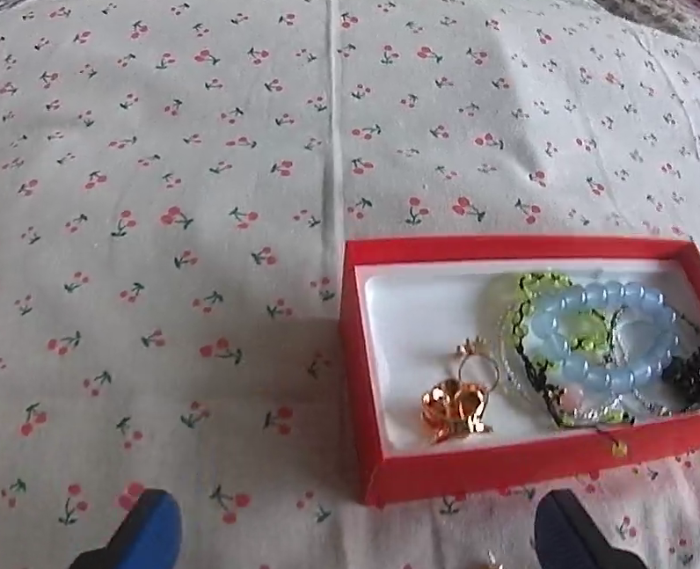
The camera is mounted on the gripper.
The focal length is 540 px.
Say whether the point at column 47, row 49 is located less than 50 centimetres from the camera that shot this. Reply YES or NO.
YES
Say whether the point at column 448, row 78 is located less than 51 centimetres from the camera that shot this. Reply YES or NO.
YES
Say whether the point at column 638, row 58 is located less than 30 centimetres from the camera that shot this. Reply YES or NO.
NO
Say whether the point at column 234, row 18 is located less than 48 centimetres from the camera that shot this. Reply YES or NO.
YES
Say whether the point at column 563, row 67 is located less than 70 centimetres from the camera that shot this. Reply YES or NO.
YES
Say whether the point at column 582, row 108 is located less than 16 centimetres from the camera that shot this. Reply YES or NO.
NO
